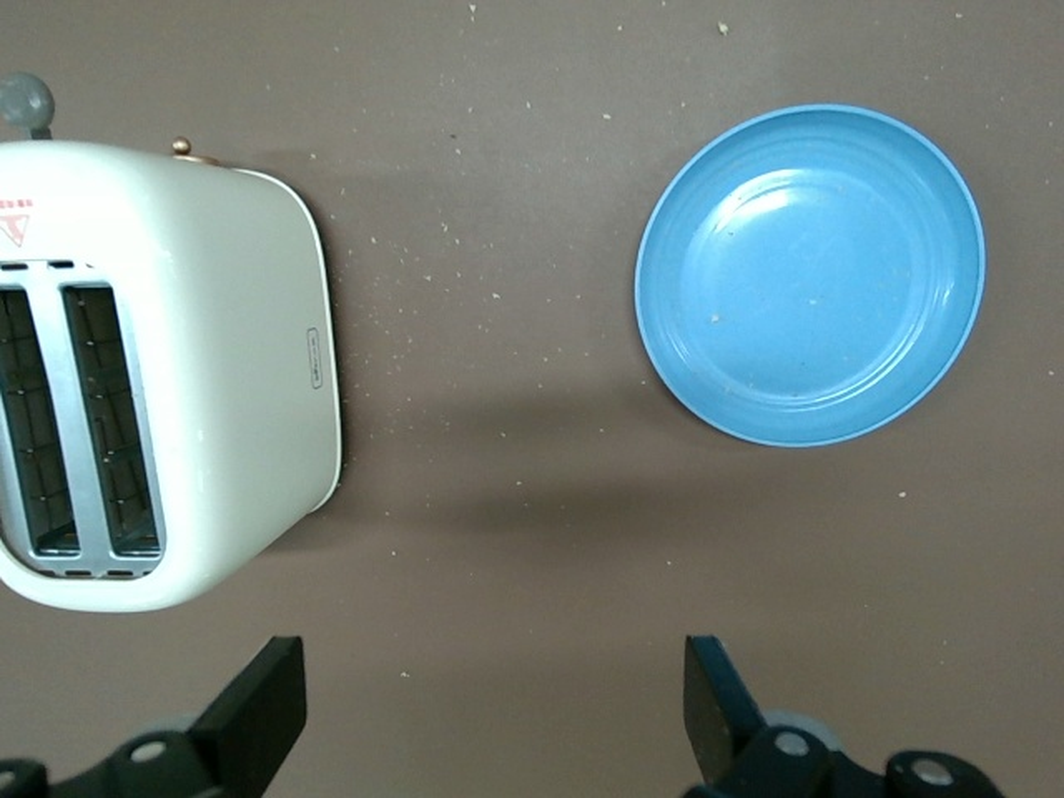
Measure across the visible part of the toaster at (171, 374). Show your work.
True size ~ 21.6 cm
Edges: (171, 157), (171, 605)
Apparent size = 605 - 157 = 448 px
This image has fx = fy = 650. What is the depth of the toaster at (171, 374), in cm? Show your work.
Distance = focal length * true size / apparent size = 650 * 21.6 / 448 = 31.3 cm
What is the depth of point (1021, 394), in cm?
39.9
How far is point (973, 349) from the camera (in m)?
0.396
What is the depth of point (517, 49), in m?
0.383
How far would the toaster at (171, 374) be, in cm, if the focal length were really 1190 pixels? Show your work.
Distance = focal length * true size / apparent size = 1190 * 21.6 / 448 = 57.4 cm
